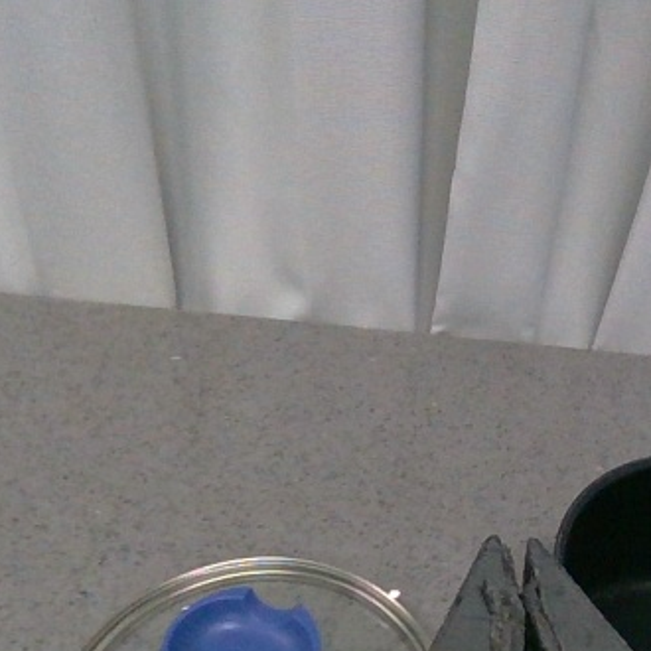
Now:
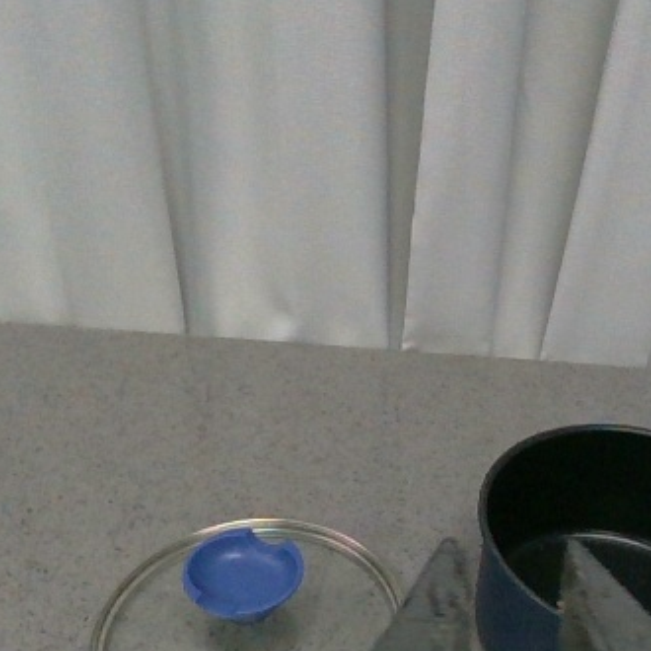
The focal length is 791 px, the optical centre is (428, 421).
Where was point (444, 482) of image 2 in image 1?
[488, 506]
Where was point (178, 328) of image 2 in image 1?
[168, 301]
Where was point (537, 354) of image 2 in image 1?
[590, 341]
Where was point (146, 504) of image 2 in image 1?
[122, 530]
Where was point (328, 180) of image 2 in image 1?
[351, 128]
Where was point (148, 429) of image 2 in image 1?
[129, 429]
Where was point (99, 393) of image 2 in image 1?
[71, 382]
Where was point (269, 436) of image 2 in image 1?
[274, 442]
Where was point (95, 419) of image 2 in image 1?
[65, 415]
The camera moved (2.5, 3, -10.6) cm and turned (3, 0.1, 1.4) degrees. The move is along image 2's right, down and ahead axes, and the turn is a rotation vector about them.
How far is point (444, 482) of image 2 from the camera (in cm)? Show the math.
In image 1: (488, 506)
Lens distortion: small
With the camera's turn undone = (488, 506) rotated by (-3, -0.1, -1.4) degrees = (490, 547)
Shift in y = 547 - 482 = 65 px
Pixels from centre = 547 - 421 = 126 px
Depth = (focal length × move down - pixels from centre × move ahead) / shift = (791 × 3 - 126 × (-10.6)) / 65 = (2373 - (-1335.6)) / 65 = 3708.6 / 65 = 57.1 cm
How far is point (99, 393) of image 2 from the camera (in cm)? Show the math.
In image 1: (71, 382)
Lens distortion: small
With the camera's turn undone = (71, 382) rotated by (-3, -0.1, -1.4) degrees = (69, 432)
Shift in y = 432 - 393 = 39 px
Pixels from centre = 432 - 421 = 11 px
Depth = (focal length × move down - pixels from centre × move ahead) / shift = (791 × 3 - 11 × (-10.6)) / 39 = (2373 - (-116.6)) / 39 = 2489.6 / 39 = 63.8 cm
